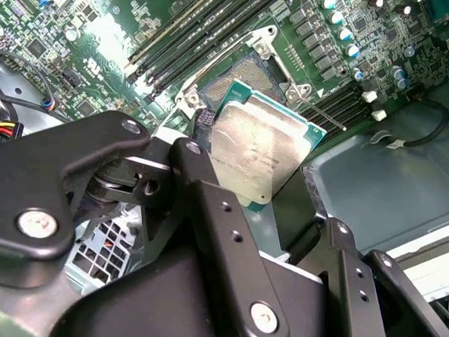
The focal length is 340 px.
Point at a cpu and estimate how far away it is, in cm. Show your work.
Position in the image: (260, 153)
Edge pixels: (213, 125), (293, 172)
Apparent size = √((293 - 213)² + (172 - 125)²) = 93 px
Physical size ≈ 4.2 cm
Depth = focal length · physical size / apparent size = 340 · 4.2 / 93 = 15.4 cm
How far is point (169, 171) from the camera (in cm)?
10.8
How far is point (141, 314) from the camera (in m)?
0.061
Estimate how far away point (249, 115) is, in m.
0.137
